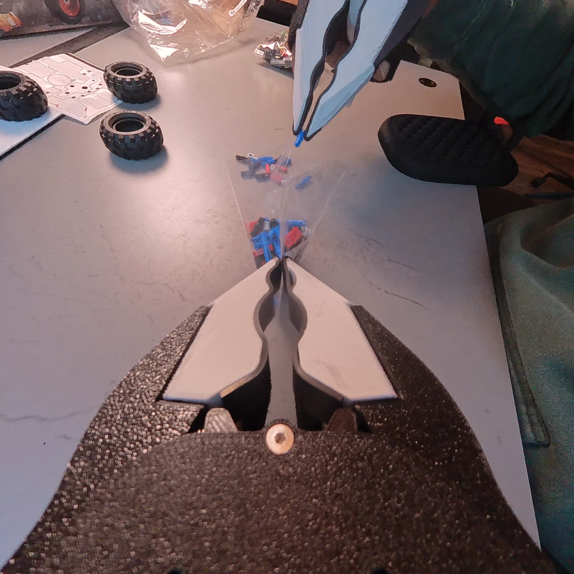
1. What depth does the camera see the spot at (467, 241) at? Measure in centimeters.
roughly 26.0 cm
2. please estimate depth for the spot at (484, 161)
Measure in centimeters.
roughly 30.6 cm
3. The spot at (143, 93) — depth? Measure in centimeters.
roughly 29.3 cm
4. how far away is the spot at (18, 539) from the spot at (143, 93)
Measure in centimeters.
roughly 40.0 cm
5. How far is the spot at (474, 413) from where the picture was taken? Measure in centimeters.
roughly 17.3 cm
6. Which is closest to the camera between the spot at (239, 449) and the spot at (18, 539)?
the spot at (239, 449)
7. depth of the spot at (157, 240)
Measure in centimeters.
roughly 20.9 cm
